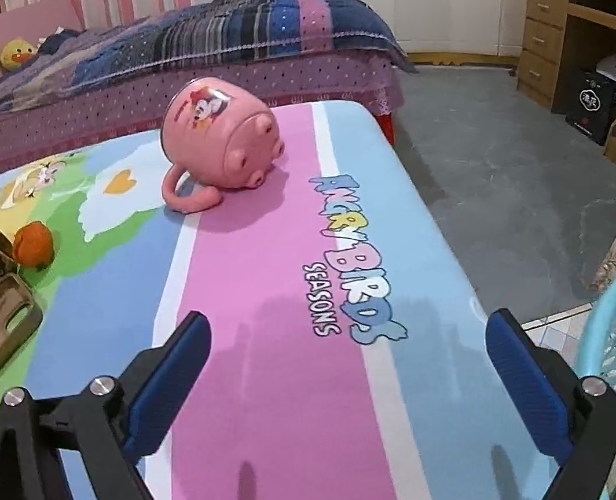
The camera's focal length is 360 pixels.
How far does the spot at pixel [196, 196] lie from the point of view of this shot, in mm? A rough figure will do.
Roughly 246 mm.

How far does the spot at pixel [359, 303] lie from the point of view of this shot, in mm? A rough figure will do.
Roughly 176 mm.

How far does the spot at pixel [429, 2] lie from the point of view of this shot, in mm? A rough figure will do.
Roughly 1813 mm.

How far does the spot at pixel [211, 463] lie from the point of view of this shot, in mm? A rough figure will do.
Roughly 128 mm.

